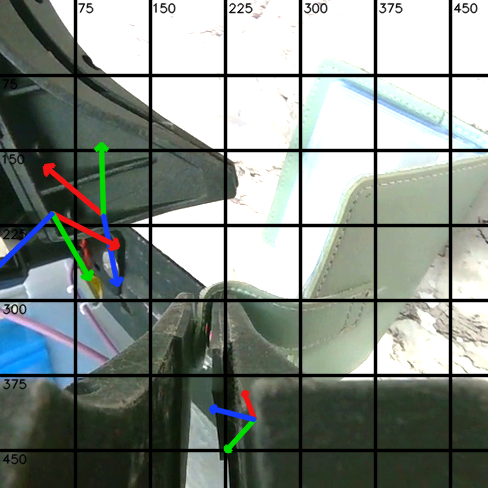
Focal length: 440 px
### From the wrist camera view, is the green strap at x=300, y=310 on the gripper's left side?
No.

